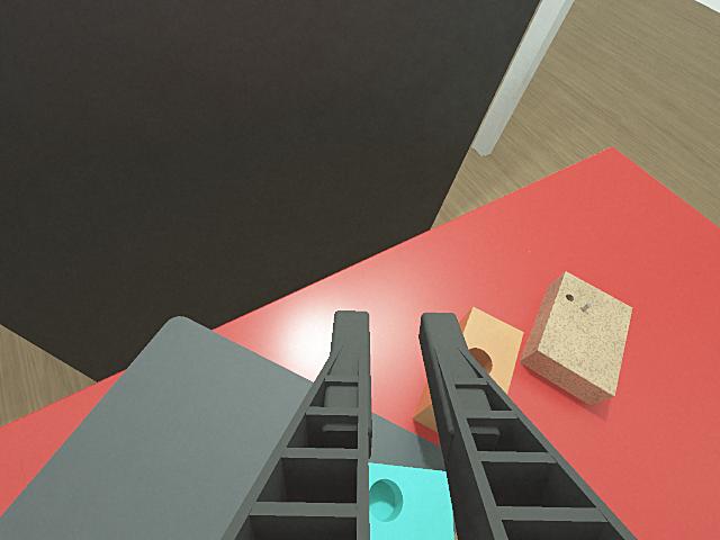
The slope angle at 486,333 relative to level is 0 deg.
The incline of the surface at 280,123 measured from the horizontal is 90 deg.
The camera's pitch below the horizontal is 56 deg.
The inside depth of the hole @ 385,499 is 1.1 in.
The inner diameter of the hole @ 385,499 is 1.1 in.
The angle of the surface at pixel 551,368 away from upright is 0 deg.
